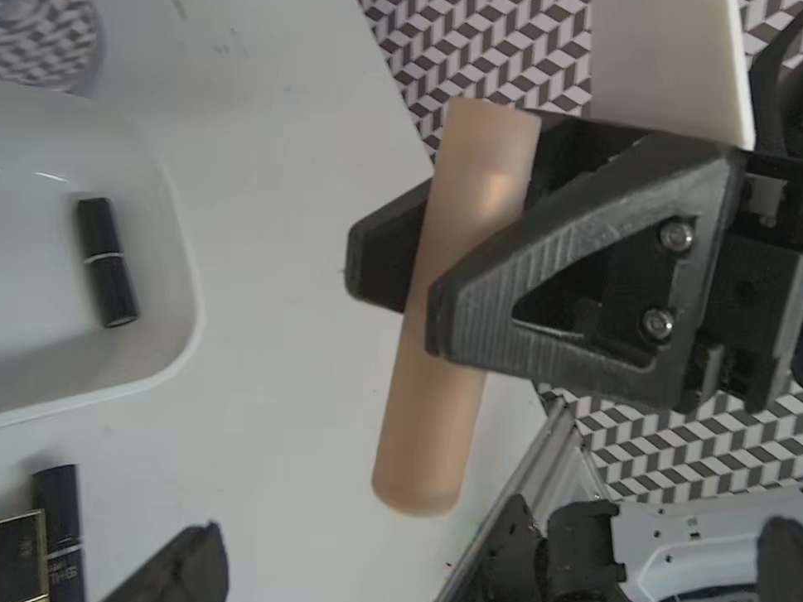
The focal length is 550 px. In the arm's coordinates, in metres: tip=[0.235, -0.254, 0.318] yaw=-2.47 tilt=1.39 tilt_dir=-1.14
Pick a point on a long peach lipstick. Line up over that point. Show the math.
Long peach lipstick: at (424, 417)
Where the gripper would land: below the image
Offset right in the image ≈ 0.001 m
Offset up in the image ≈ 0.025 m
Image right, in the arm's axes = (cos(yaw), sin(yaw)) = (cos(-2.47), sin(-2.47)) = (-0.783, -0.622)
Image up, in the arm's axes = (-sin(yaw), cos(yaw)) = (0.622, -0.783)
Move = offset right × image right + offset up × image up = 0.001 × (-0.783, -0.622) + 0.025 × (0.622, -0.783) = (0.015, -0.020) m
Target = tip + move = (0.235, -0.254) + (0.015, -0.020) = (0.250, -0.274) m
Distance to move = √(0.015² + (-0.020)²) = 0.025 m
Lined up to begin with (within 0.02 m)? 0.025 ≥ 0.02, so no
